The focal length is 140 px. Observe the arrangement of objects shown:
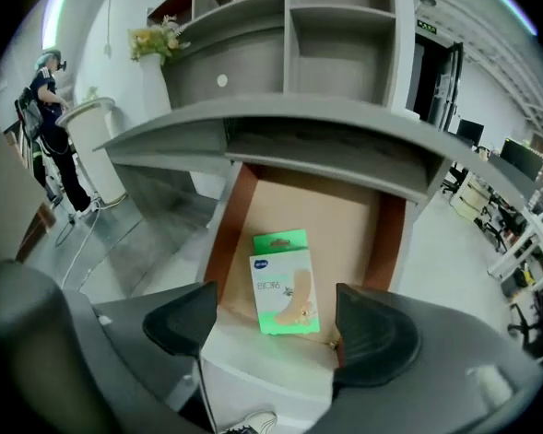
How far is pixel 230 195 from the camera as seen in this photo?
0.155m

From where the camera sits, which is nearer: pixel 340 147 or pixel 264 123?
pixel 340 147

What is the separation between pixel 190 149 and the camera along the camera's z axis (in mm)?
180

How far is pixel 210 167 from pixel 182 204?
690 millimetres

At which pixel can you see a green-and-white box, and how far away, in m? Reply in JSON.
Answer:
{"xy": [284, 284], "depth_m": 0.150}

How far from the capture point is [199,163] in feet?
0.622

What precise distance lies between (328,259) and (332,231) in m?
0.037

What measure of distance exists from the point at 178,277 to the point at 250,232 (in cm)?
102.6

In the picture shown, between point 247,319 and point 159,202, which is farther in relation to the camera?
point 159,202

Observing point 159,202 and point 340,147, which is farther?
point 159,202

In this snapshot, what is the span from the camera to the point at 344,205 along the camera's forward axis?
0.587 ft

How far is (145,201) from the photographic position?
0.569 meters

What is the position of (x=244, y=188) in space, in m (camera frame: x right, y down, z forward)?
(-0.036, -0.038, 0.182)

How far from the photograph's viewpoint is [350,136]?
11.8 cm

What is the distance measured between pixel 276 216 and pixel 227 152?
10.6cm

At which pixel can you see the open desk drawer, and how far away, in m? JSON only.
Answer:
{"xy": [225, 232], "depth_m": 0.165}

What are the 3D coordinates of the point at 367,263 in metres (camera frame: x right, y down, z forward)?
(0.127, 0.061, 0.157)

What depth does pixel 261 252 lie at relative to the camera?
0.191m

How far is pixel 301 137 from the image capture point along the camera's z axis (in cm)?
13.1
